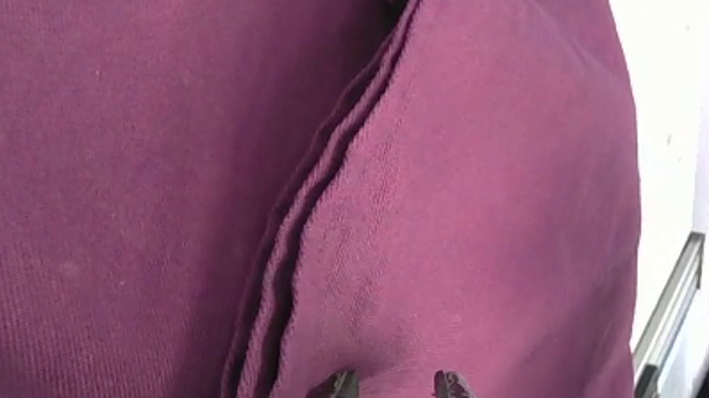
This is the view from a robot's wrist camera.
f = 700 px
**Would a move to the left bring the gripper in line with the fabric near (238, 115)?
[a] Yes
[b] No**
a

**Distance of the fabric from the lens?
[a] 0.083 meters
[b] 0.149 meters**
b

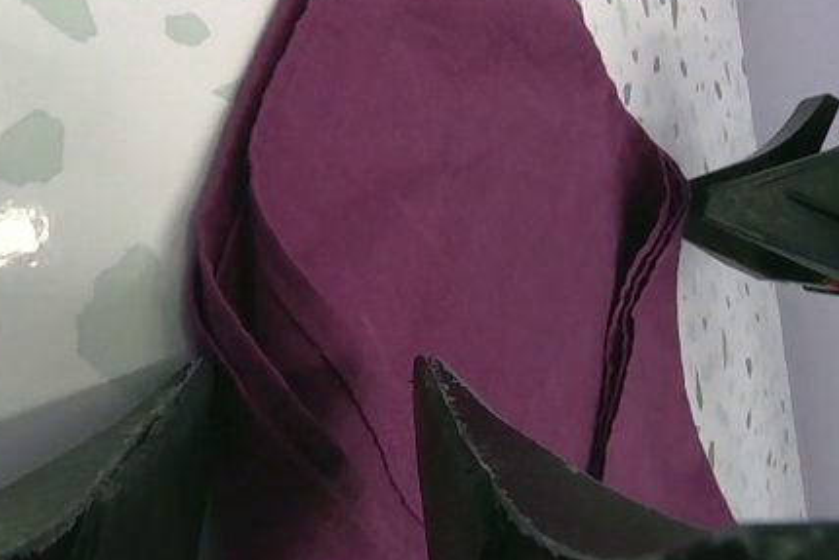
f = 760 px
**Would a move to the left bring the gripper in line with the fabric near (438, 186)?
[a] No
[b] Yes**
a

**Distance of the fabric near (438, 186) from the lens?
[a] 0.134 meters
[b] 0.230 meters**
b

